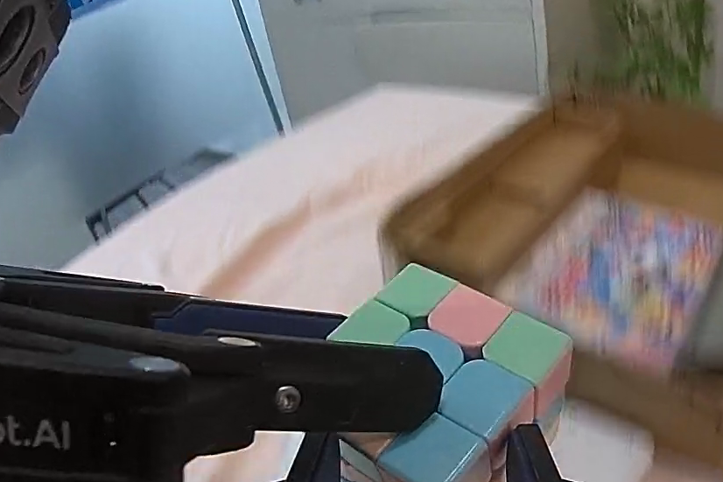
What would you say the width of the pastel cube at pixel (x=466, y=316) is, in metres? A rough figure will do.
0.02 metres

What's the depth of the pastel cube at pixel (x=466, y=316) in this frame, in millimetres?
155 millimetres

